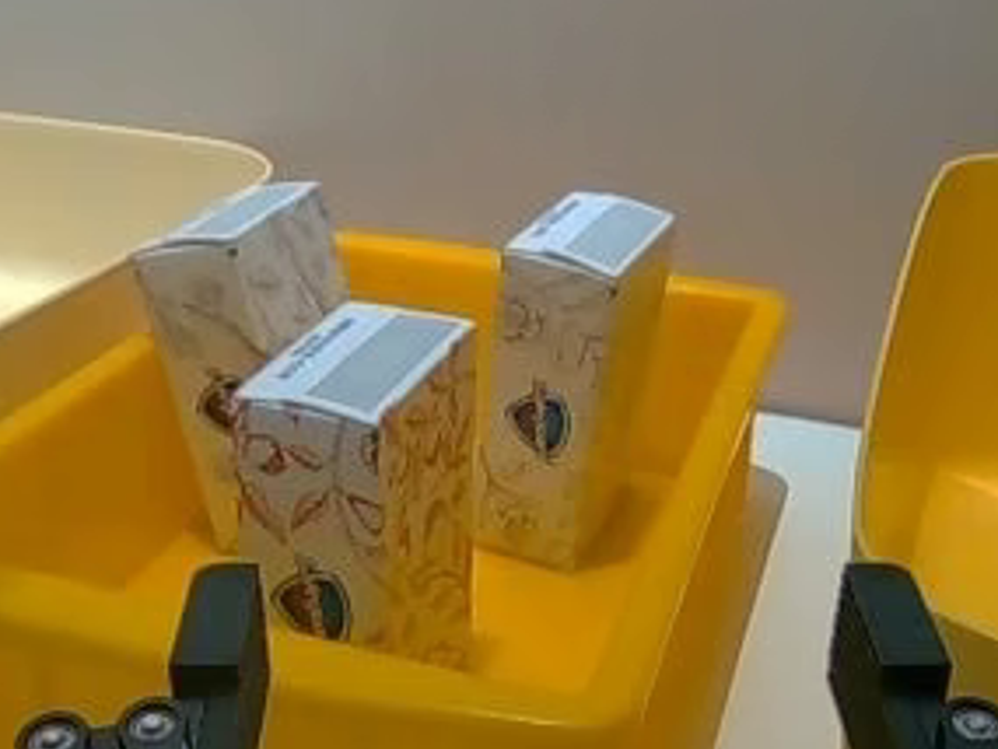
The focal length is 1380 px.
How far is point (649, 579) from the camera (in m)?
0.289
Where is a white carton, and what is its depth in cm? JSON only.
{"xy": [583, 271], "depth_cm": 37.7}
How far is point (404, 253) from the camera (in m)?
0.485
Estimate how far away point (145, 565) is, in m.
0.410
